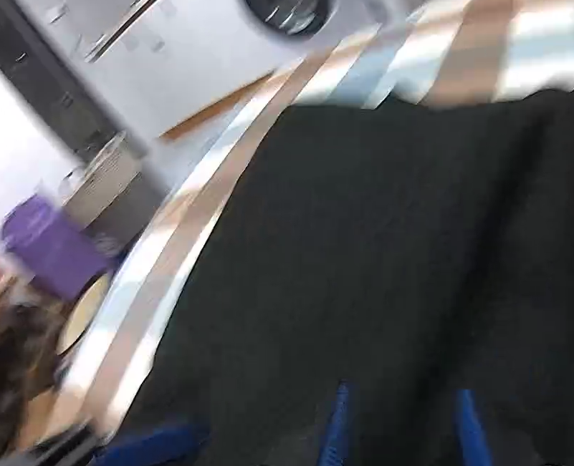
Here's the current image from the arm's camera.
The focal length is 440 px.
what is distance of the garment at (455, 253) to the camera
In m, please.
0.176 m
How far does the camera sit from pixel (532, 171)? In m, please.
0.190 m
